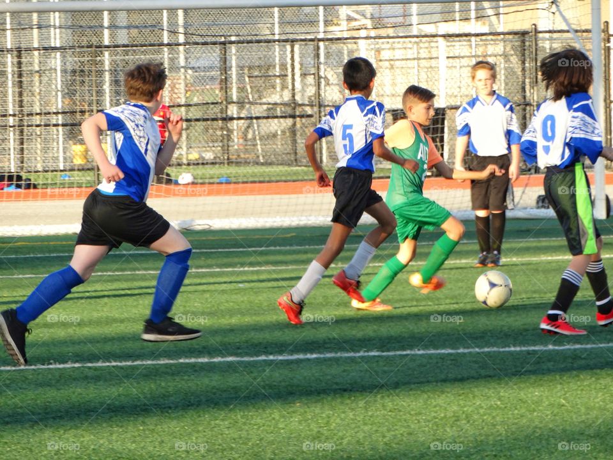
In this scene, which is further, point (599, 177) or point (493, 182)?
point (599, 177)

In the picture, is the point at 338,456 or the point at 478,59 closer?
the point at 338,456

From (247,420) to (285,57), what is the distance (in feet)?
109

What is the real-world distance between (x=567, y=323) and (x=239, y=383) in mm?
2871

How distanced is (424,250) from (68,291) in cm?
1076

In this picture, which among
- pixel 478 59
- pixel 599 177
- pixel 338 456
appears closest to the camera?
pixel 338 456

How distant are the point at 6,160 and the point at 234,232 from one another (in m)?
7.36

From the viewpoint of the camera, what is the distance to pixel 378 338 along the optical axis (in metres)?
11.9

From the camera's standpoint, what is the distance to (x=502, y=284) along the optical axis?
535 inches

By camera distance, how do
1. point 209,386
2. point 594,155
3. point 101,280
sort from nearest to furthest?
point 209,386 < point 594,155 < point 101,280

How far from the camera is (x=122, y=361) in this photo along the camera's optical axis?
426 inches

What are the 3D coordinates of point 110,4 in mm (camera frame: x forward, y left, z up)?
(21500, 2199, 2536)

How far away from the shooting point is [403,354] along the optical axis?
11.0 meters

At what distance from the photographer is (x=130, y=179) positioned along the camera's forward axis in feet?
36.1

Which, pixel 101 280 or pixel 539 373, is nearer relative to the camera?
pixel 539 373

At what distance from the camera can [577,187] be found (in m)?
11.6

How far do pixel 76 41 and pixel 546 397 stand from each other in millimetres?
36014

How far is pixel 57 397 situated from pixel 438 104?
3480cm

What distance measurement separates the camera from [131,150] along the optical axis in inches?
429

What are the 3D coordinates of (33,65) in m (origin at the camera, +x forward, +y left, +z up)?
(38.47, 5.49, 3.31)

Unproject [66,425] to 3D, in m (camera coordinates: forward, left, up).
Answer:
(8.44, 1.06, -0.86)

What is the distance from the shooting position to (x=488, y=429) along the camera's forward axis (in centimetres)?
817

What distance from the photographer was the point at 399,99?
42.1m
